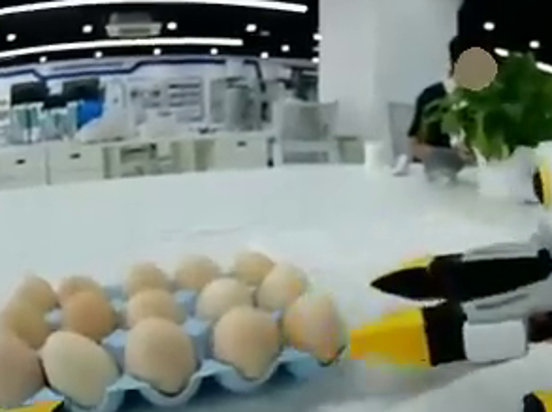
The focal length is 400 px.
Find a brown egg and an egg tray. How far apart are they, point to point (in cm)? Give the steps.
Brown egg: pixel (247, 332), depth ≈ 21.8 cm
Egg tray: pixel (302, 364), depth ≈ 22.9 cm
Difference across the image ≈ 3.9 cm
Depth difference = 22.9 - 21.8 = 1.1 cm
Straight-line distance = √(difference across the image² + depth difference²) = √(3.9² + 1.1²) = 4.1 cm
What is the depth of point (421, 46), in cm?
348.8
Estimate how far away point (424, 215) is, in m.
0.703
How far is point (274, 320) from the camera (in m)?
0.238
